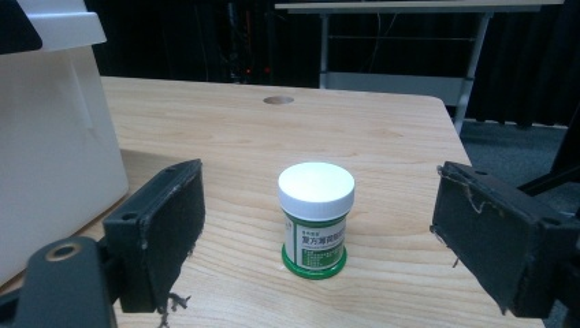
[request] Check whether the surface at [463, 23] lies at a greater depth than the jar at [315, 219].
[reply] yes
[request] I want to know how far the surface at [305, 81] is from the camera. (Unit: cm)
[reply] 210.9 cm
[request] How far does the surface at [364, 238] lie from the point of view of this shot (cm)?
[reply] 19.7 cm
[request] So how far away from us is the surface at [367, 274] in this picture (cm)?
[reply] 17.1 cm
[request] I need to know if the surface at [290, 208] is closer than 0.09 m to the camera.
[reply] no
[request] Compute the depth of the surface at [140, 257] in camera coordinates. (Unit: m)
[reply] 0.063 m
